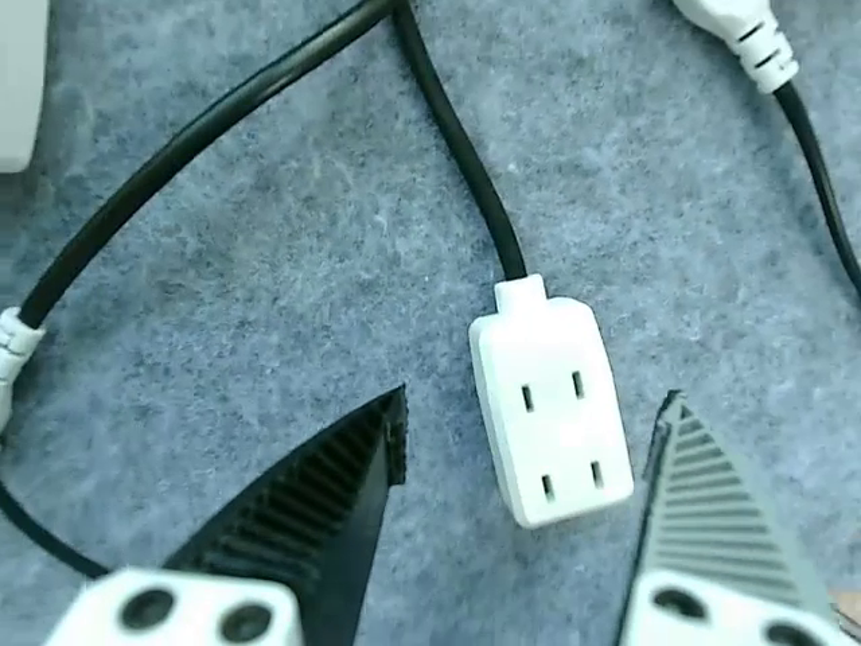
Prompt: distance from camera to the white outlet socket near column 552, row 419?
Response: 14.4 centimeters

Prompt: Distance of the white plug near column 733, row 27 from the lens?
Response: 14.3 centimeters

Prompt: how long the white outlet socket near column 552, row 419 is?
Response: 5.9 centimeters

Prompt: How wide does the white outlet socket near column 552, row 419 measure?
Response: 3.3 centimeters

